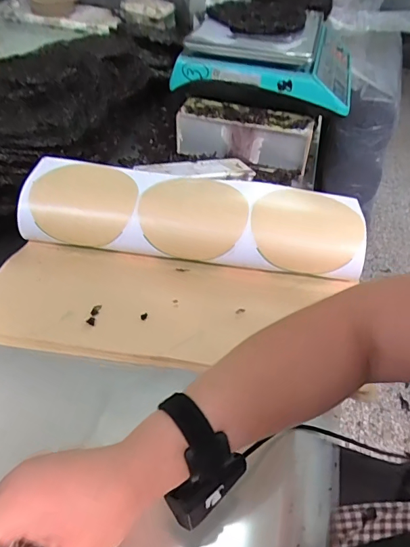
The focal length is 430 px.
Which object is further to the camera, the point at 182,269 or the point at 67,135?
the point at 67,135

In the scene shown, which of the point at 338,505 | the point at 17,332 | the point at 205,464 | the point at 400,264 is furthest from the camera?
the point at 400,264

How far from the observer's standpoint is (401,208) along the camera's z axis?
180.2 cm

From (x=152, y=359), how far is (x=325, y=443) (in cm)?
21.2

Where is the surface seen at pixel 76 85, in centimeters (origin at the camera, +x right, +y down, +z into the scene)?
(-23.6, -34.5, 78.4)

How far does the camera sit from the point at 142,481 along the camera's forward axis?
11.78 inches

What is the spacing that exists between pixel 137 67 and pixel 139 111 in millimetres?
126

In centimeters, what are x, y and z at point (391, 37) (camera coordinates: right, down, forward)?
(58.3, -73.7, 133.2)

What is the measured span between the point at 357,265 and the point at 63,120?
1.665ft

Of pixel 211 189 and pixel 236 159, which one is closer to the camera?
pixel 211 189

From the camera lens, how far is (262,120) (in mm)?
792

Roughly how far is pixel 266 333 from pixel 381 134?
1146 mm

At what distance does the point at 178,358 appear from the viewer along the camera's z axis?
49.2 cm

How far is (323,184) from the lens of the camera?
56.99 inches

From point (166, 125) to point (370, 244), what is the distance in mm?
998

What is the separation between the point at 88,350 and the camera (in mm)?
503

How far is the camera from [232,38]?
765mm

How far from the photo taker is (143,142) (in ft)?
2.867

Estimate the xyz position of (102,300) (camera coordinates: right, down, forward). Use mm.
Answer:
(-132, 34, 549)

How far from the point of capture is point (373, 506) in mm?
407

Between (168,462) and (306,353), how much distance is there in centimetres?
13.4

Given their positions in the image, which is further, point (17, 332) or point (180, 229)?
point (180, 229)

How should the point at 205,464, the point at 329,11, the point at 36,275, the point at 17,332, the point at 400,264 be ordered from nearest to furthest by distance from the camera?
the point at 205,464 < the point at 17,332 < the point at 36,275 < the point at 329,11 < the point at 400,264
